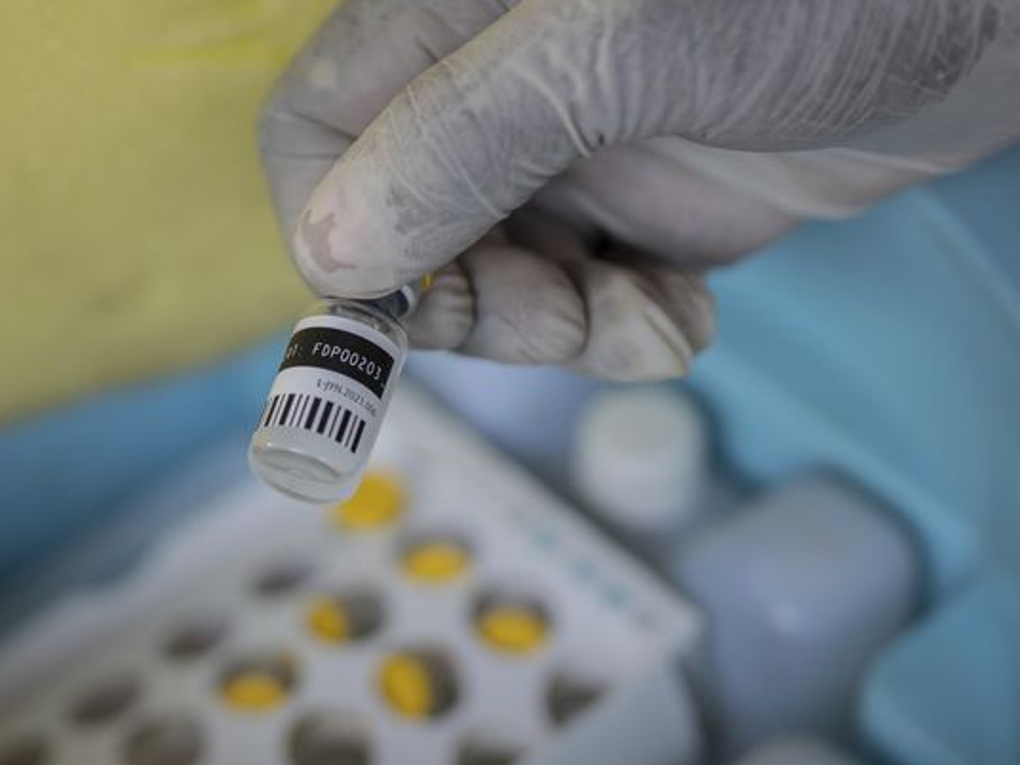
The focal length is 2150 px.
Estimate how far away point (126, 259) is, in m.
0.403
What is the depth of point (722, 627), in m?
0.422
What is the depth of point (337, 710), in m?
0.417
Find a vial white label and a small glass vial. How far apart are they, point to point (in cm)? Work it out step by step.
Vial white label: pixel (333, 383), depth ~ 29.8 cm
Small glass vial: pixel (332, 396), depth ~ 29.7 cm
Offset across the image ~ 0.2 cm
Depth offset = 29.8 - 29.7 = 0.1 cm
Distance = sqrt(offset across the image**2 + depth offset**2) = sqrt(0.2**2 + 0.1**2) = 0.2 cm
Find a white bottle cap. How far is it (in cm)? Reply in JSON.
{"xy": [642, 457], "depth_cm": 43.4}
